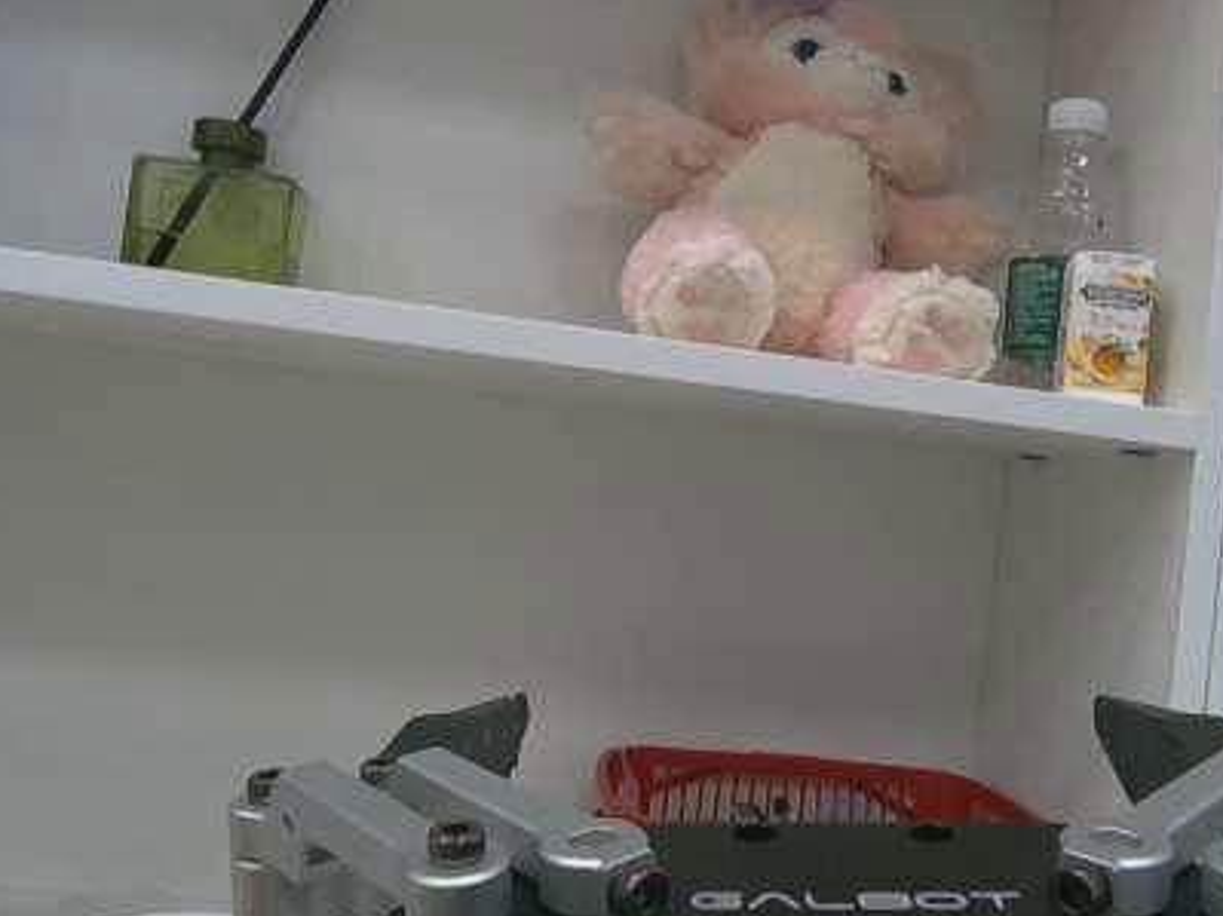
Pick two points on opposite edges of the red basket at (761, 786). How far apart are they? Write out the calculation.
Real span ≈ 24.6 cm
Endpoints: (599, 785), (988, 788)
Span in pixels = √((988 − 599)² + (788 − 785)²) = 389 px
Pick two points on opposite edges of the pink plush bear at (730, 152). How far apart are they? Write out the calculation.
Real span ≈ 22.0 cm
Endpoints: (591, 134), (950, 183)
Span in pixels = √((950 − 591)² + (183 − 134)²) = 362 px
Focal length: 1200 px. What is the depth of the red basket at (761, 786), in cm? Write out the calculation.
Depth = focal length × real span / span in pixels = 1200 × 24.6 / 389 = 75.9 cm
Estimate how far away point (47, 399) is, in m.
0.70
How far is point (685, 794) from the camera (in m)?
0.76
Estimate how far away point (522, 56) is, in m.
0.76
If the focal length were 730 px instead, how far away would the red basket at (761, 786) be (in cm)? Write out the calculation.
Depth = focal length × real span / span in pixels = 730 × 24.6 / 389 = 46.2 cm
